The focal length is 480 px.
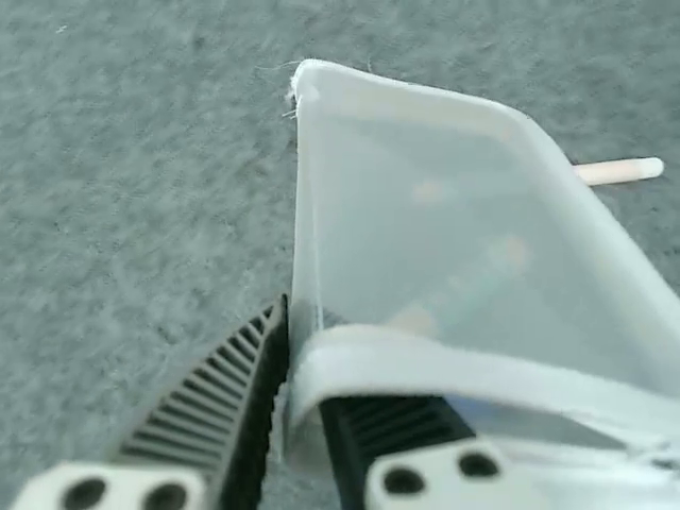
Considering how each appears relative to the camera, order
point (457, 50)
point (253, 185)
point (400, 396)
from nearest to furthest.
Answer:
point (400, 396) < point (253, 185) < point (457, 50)

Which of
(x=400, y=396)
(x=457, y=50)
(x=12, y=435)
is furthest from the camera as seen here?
(x=457, y=50)

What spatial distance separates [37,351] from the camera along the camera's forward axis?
0.237 metres

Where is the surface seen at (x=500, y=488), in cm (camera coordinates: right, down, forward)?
(1.8, 2.6, 5.3)

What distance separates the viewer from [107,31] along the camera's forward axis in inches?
12.21

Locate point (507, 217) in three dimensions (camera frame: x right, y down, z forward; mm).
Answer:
(72, -17, 205)

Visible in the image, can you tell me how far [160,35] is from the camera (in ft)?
1.027

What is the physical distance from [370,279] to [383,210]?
3.2cm

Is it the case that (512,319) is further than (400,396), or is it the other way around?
(512,319)

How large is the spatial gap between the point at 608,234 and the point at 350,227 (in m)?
0.109

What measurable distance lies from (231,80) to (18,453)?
0.234 meters

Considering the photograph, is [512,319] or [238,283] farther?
[238,283]

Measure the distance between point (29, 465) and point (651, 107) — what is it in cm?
40.8

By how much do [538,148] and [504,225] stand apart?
46mm

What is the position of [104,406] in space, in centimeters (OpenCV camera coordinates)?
(-11.2, 7.1, 23.0)

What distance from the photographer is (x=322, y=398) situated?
0.247ft

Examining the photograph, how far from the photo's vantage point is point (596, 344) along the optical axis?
18.6 centimetres

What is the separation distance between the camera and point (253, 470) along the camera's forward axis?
71 millimetres

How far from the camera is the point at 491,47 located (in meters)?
0.330

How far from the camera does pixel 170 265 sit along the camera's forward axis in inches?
10.11

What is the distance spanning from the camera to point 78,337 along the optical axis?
240mm
